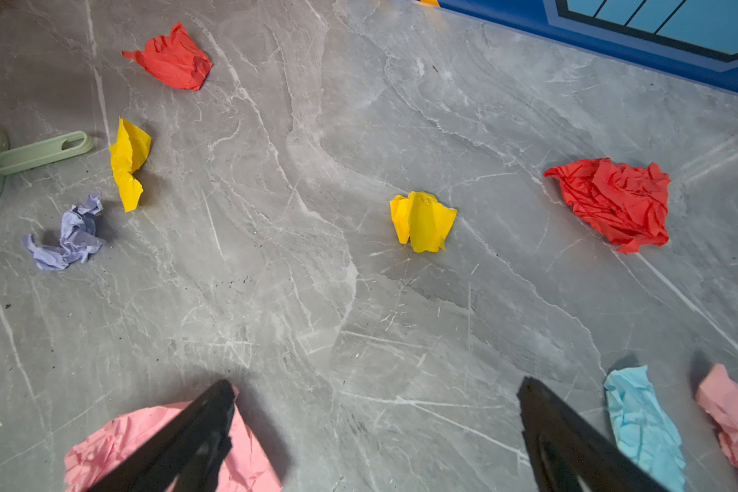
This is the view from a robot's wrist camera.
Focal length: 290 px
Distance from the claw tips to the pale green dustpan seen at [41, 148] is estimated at 37.1 centimetres.
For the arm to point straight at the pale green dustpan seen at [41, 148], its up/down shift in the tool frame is 2.7 centimetres up.
